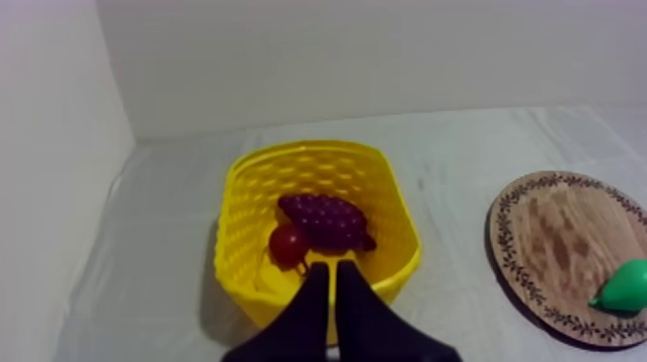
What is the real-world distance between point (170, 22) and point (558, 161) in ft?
2.327

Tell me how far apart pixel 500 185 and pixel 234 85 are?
1.567 feet

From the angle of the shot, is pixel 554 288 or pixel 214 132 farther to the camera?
pixel 214 132

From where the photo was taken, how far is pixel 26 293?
1.048 ft

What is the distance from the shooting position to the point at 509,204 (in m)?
0.476

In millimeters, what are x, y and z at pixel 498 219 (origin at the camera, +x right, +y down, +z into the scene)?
(232, 47, 454)

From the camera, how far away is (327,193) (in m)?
0.487

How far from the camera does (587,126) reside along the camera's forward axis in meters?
0.627

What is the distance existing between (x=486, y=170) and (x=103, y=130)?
0.639 m

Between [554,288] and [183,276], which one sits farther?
[183,276]

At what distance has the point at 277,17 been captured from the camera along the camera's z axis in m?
0.574

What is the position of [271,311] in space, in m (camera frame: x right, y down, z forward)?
(-0.042, 0.103, 0.290)

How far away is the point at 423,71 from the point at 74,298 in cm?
67.9

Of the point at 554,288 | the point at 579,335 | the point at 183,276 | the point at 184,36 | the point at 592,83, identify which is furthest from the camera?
the point at 592,83

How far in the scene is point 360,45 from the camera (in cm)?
61.3

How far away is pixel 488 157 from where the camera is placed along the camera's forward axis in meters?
0.573

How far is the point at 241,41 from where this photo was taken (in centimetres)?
59.2

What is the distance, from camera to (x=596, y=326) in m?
0.313

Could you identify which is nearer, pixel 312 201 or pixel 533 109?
pixel 312 201

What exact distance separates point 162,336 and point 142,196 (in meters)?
0.270

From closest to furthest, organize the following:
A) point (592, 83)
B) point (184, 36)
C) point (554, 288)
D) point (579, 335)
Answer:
point (579, 335), point (554, 288), point (184, 36), point (592, 83)

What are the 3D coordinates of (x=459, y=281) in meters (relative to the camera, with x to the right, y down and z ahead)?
(0.159, 0.113, 0.404)

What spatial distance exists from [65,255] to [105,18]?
1.329ft
